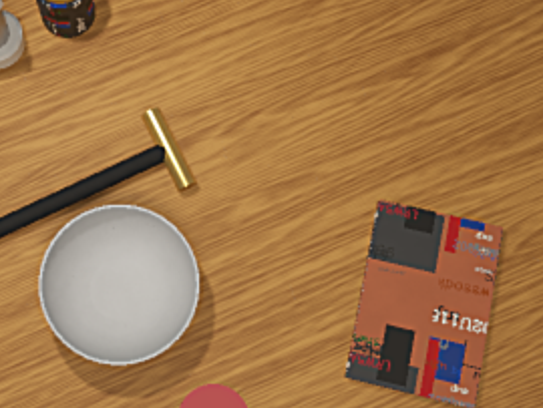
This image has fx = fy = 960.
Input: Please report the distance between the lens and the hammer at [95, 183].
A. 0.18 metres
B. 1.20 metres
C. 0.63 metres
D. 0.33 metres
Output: B.
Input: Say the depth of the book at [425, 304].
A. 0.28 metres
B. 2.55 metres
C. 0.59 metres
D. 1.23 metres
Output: D.
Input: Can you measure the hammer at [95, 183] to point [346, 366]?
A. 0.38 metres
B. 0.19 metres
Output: A.
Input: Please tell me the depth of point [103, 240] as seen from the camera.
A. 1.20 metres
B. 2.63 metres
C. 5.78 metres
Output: A.
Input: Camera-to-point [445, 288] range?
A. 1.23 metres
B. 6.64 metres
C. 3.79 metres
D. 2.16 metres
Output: A.
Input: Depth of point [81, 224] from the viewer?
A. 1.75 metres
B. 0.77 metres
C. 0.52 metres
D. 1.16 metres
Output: D.
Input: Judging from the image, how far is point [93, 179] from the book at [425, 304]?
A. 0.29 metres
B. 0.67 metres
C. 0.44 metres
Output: C.
